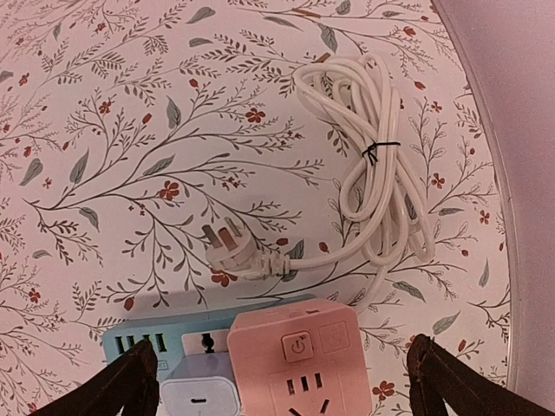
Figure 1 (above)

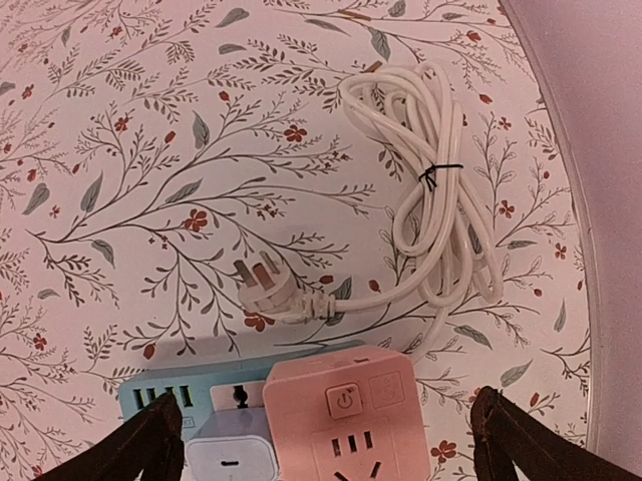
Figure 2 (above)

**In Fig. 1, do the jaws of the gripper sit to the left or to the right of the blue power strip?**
right

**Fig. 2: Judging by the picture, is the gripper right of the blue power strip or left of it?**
right

